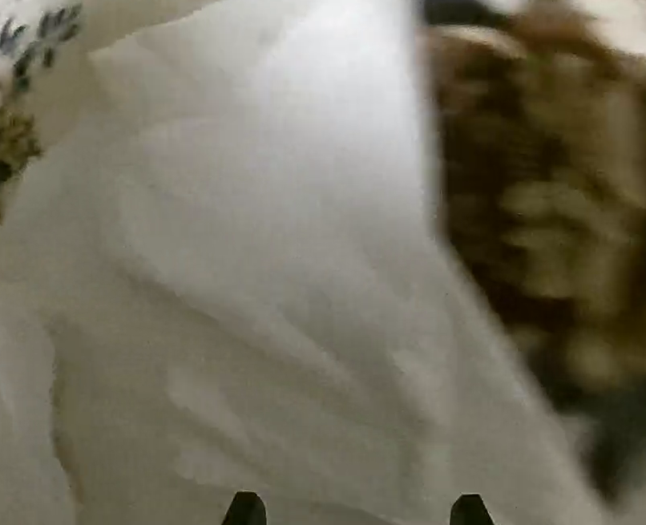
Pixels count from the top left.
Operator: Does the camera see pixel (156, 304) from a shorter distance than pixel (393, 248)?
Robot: No
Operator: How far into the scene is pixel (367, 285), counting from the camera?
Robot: About 7.3 in from the camera.
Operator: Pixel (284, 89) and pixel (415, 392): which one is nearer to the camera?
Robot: Pretty sure it's pixel (415, 392).
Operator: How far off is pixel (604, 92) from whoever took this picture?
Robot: Roughly 6.6 in.
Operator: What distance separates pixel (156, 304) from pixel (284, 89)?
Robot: roughly 4.5 in
